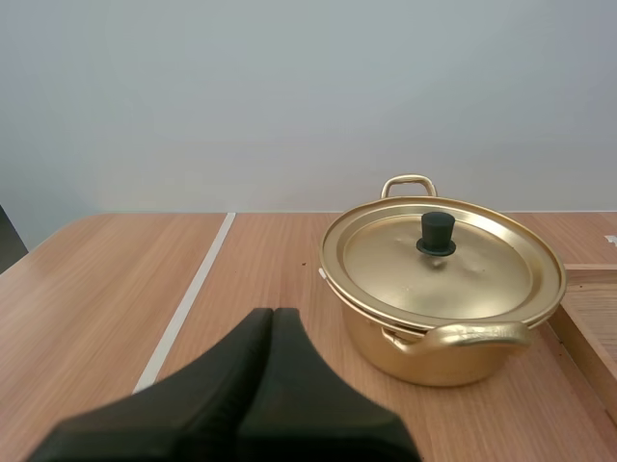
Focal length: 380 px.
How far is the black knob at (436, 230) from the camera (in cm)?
27.4
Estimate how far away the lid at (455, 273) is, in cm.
27.9
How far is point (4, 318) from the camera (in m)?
0.336
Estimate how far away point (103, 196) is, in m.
0.506
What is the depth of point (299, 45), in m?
0.389
